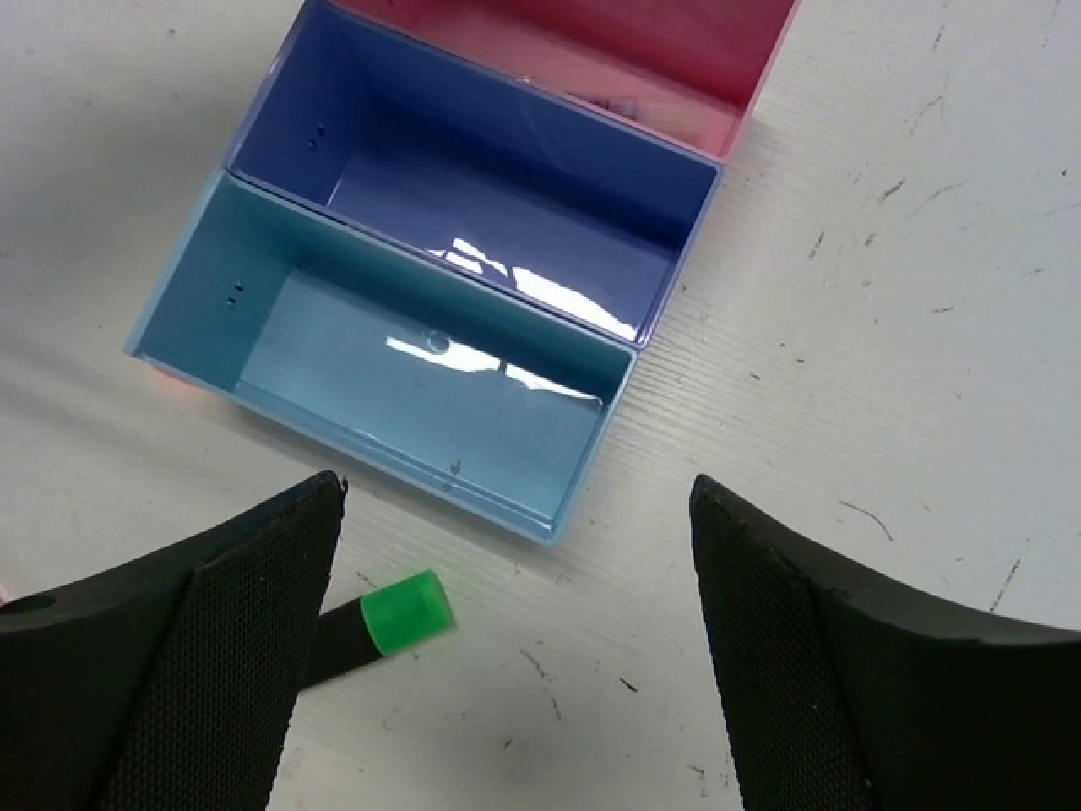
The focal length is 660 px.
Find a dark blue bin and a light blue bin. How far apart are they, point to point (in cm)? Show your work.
Dark blue bin: pixel (516, 186), depth ≈ 30.6 cm
Light blue bin: pixel (475, 396), depth ≈ 29.8 cm
Gap in the image plane ≈ 9.9 cm
Depth gap = 30.6 - 29.8 = 0.8 cm
Distance = sqrt(gap in the image plane^2 + depth gap^2) = sqrt(9.9^2 + 0.8^2) = 9.9 cm
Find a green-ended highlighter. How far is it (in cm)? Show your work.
Pixel: (377, 625)
Edge pixels: (357, 600), (380, 658)
Size in the image = sqrt((380 - 357)^2 + (658 - 600)^2) = 62 px
Actual size ≈ 2.6 cm
Distance = focal length * actual size / size in the image = 660 * 2.6 / 62 = 27.7 cm
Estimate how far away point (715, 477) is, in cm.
29.6
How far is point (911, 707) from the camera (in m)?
0.062
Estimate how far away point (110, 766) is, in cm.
7.2
